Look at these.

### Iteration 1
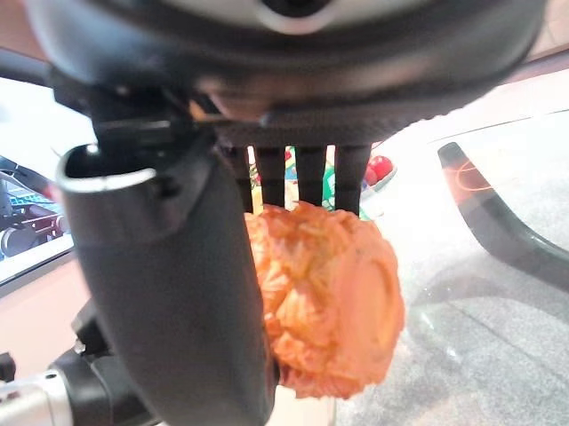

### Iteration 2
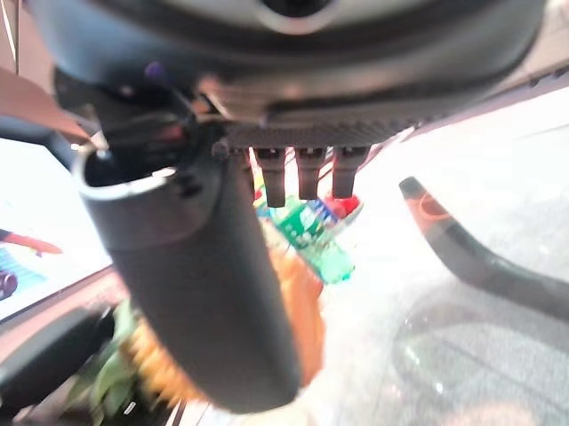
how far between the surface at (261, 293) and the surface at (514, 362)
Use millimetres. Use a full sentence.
The surface at (261, 293) and the surface at (514, 362) sit about 163 mm from each other.
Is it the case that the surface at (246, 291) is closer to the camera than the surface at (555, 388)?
Yes
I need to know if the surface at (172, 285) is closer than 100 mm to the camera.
Yes
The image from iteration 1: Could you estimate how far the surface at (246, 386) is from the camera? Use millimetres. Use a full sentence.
The distance between the lens and the surface at (246, 386) is 66 mm.
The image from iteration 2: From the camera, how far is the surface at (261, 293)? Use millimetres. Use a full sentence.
The estimated depth of the surface at (261, 293) from the camera is 71 mm.
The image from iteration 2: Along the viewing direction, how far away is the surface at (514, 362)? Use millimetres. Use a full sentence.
The range from the camera to the surface at (514, 362) is 145 mm.
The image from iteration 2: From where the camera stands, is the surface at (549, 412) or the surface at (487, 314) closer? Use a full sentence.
Between the surface at (487, 314) and the surface at (549, 412), the nearer to the camera turns out to be the surface at (549, 412).
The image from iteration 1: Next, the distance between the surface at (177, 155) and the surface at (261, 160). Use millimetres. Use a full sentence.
Measured in 3D, the distance from the surface at (177, 155) to the surface at (261, 160) is 74 mm.
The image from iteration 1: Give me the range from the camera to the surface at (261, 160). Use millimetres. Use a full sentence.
In camera coordinates, the surface at (261, 160) has a depth of 119 mm.
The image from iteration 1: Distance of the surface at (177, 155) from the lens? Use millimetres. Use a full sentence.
Looking through the camera, the surface at (177, 155) is about 47 mm away.
